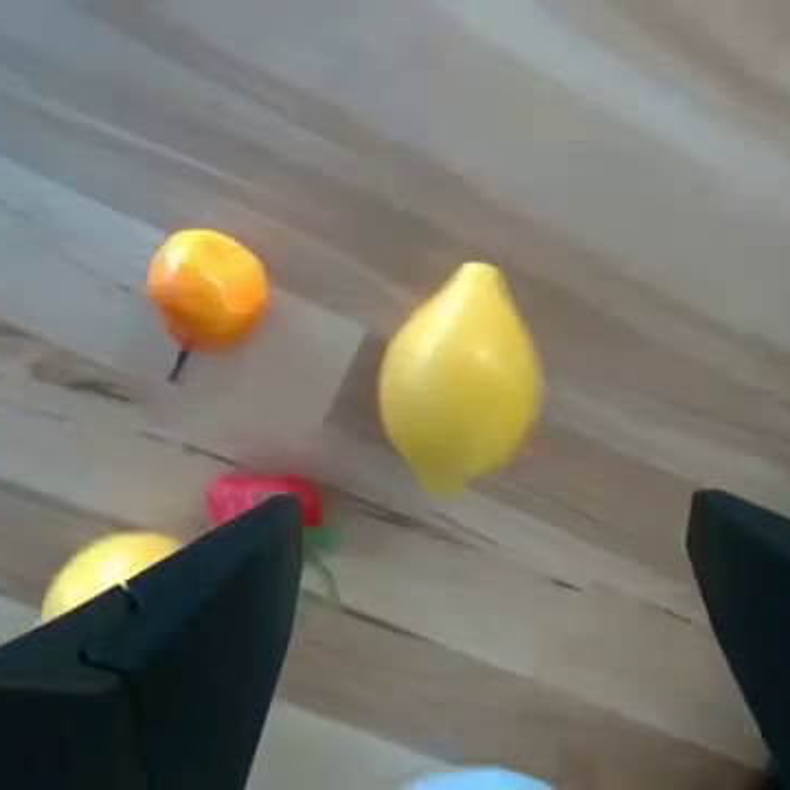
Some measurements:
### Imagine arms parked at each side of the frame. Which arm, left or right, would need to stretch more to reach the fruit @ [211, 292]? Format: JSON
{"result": "right"}

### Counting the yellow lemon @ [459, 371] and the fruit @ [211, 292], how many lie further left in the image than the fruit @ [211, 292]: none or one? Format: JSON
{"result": "none"}

